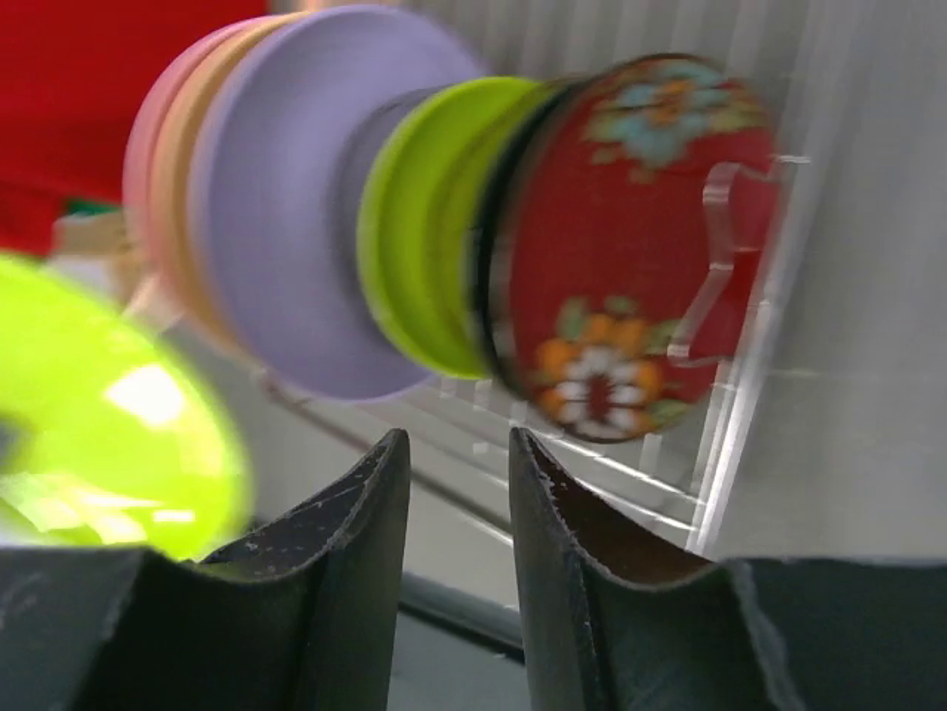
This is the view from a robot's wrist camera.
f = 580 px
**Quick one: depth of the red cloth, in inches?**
Roughly 15.2 inches from the viewpoint.

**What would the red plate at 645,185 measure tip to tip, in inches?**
Roughly 6.1 inches at its longest.

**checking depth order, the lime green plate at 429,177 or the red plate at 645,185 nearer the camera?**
The red plate is nearer the lens.

